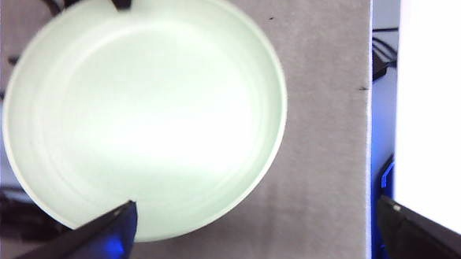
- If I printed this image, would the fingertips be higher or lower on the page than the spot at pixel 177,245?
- higher
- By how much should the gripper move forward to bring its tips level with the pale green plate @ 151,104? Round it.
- 6 in
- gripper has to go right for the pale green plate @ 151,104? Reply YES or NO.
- NO
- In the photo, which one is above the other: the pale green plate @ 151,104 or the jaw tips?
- the pale green plate @ 151,104
